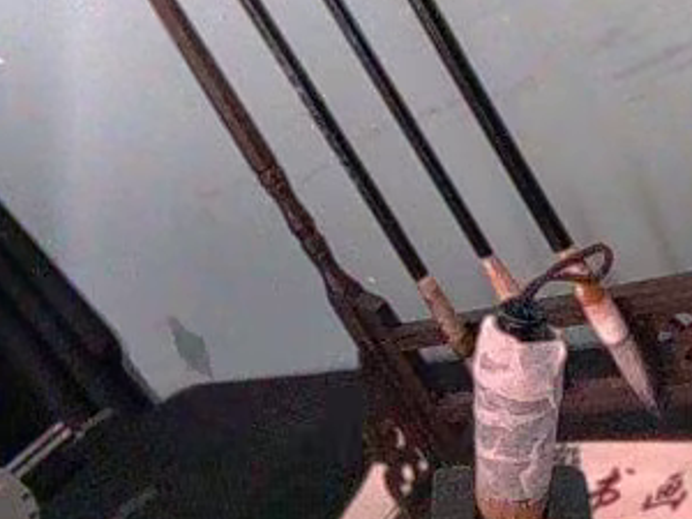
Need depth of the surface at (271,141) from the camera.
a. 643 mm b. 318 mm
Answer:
a
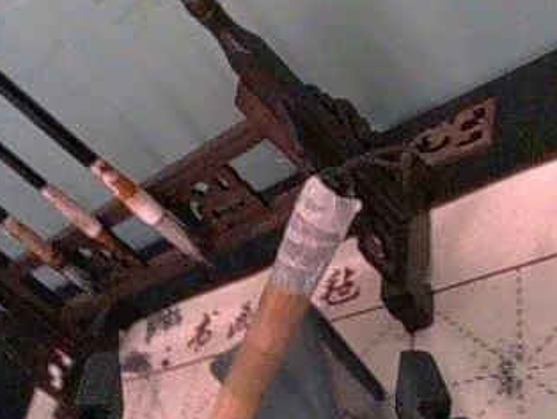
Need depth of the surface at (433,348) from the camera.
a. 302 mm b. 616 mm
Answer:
a
